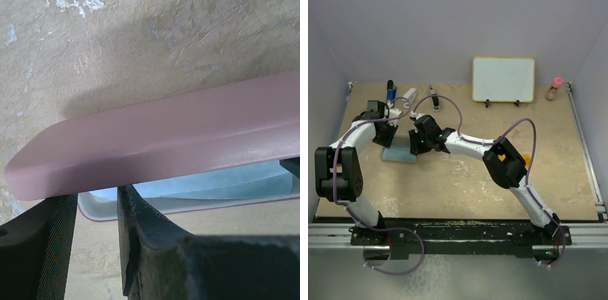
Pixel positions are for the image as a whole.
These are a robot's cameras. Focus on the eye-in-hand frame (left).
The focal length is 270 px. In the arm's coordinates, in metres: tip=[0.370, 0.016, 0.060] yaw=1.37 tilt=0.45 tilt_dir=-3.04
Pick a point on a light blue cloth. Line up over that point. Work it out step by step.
Light blue cloth: at (211, 181)
Where the gripper would land: (109, 149)
Gap right in the picture ≈ 0.071 m
Gap up in the picture ≈ -0.016 m
Picture right, in the arm's axes = (cos(yaw), sin(yaw)) = (cos(1.37), sin(1.37)) = (0.199, 0.980)
Picture up, in the arm's axes = (-sin(yaw), cos(yaw)) = (-0.980, 0.199)
Move = gap right × picture right + gap up × picture up = 0.071 × (0.199, 0.980) + (-0.016) × (-0.980, 0.199) = (0.030, 0.066) m
New position = tip + move = (0.370, 0.016) + (0.030, 0.066) = (0.400, 0.082) m
Length of the move = √(0.030² + 0.066²) = 0.072 m
Lined up already (within 0.02 m)? 0.072 ≥ 0.02, so no
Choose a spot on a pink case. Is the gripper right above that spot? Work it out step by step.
Pink case: at (183, 137)
Where the gripper would land: (109, 149)
Gap right in the picture ≈ 0.039 m
Gap up in the picture ≈ 0.043 m
Picture right, in the arm's axes = (cos(yaw), sin(yaw)) = (cos(1.37), sin(1.37)) = (0.199, 0.980)
Picture up, in the arm's axes = (-sin(yaw), cos(yaw)) = (-0.980, 0.199)
Move = gap right × picture right + gap up × picture up = 0.039 × (0.199, 0.980) + 0.043 × (-0.980, 0.199) = (-0.034, 0.047) m
New position = tip + move = (0.370, 0.016) + (-0.034, 0.047) = (0.336, 0.063) m
Length of the move = √((-0.034)² + 0.047²) = 0.058 m
Lined up (within 0.02 m)? 0.058 ≥ 0.02, so no
